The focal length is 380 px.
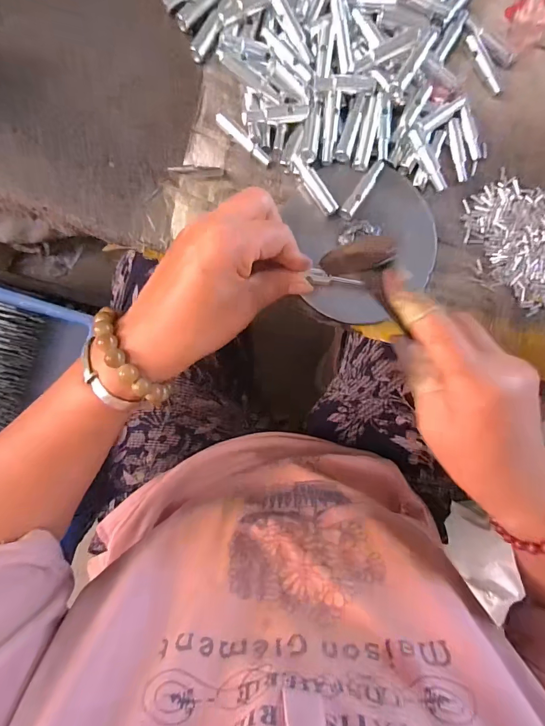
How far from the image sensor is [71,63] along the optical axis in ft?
0.924

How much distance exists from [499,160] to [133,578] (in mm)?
439

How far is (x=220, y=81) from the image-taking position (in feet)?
0.965

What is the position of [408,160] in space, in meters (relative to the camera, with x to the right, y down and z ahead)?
(0.111, -0.164, 0.306)

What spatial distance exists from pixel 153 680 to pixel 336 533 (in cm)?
14.9

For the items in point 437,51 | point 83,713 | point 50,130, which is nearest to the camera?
point 83,713

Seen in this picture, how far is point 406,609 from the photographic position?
9.65 inches

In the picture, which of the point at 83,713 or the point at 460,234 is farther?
the point at 460,234

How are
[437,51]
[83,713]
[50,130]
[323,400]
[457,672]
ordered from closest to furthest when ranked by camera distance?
[83,713] → [457,672] → [50,130] → [437,51] → [323,400]

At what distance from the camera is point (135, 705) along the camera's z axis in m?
0.188

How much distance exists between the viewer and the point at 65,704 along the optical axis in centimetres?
18.6

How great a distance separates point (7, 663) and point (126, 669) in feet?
0.209

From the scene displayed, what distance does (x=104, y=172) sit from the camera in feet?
0.929

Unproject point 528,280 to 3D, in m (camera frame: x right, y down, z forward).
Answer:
(0.220, -0.071, 0.322)

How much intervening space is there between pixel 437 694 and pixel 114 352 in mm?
262

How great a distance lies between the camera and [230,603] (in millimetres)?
243

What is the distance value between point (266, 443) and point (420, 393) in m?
0.220

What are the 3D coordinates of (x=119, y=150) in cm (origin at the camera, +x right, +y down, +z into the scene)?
(-11.6, -16.1, 28.5)

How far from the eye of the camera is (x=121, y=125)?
28.5 cm

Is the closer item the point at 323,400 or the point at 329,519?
the point at 329,519

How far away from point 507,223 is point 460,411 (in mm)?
190

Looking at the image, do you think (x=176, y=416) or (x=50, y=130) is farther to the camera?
(x=176, y=416)

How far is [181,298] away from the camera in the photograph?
226 mm
